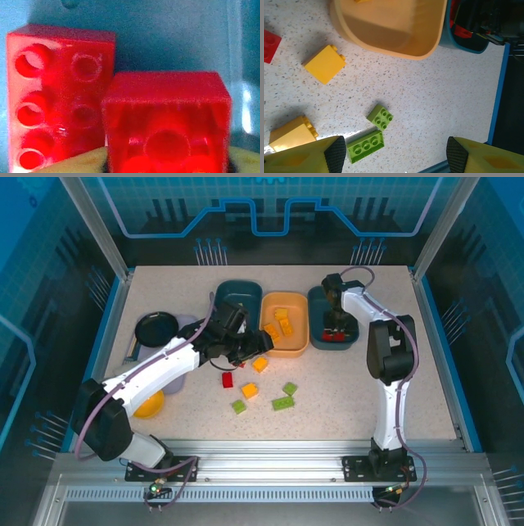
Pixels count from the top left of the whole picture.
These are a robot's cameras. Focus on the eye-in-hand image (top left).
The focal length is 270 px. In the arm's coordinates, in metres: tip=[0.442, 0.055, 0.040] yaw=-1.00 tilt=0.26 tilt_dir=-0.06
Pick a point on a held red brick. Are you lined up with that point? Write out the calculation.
Held red brick: pixel (165, 133)
Where the gripper would land: (168, 159)
Error right in the picture ≈ -0.004 m
Error up in the picture ≈ 0.022 m
Picture right, in the arm's axes = (cos(yaw), sin(yaw)) = (cos(-1.00), sin(-1.00)) = (0.540, -0.841)
Picture up, in the arm's axes = (-sin(yaw), cos(yaw)) = (0.841, 0.540)
Move = error right × picture right + error up × picture up = -0.004 × (0.540, -0.841) + 0.022 × (0.841, 0.540) = (0.016, 0.015) m
Target = tip + move = (0.442, 0.055) + (0.016, 0.015) = (0.458, 0.070) m
Length of the move = √(0.016² + 0.015²) = 0.022 m
Lined up (within 0.02 m)? 0.022 ≥ 0.02, so no
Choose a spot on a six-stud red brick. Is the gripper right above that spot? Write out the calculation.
Six-stud red brick: pixel (59, 96)
Where the gripper would land: (168, 159)
Error right in the picture ≈ -0.035 m
Error up in the picture ≈ 0.025 m
Picture right, in the arm's axes = (cos(yaw), sin(yaw)) = (cos(-1.00), sin(-1.00)) = (0.540, -0.841)
Picture up, in the arm's axes = (-sin(yaw), cos(yaw)) = (0.841, 0.540)
Move = error right × picture right + error up × picture up = -0.035 × (0.540, -0.841) + 0.025 × (0.841, 0.540) = (0.002, 0.043) m
Target = tip + move = (0.442, 0.055) + (0.002, 0.043) = (0.444, 0.098) m
Length of the move = √(0.002² + 0.043²) = 0.043 m
Lined up (within 0.02 m)? 0.043 ≥ 0.02, so no
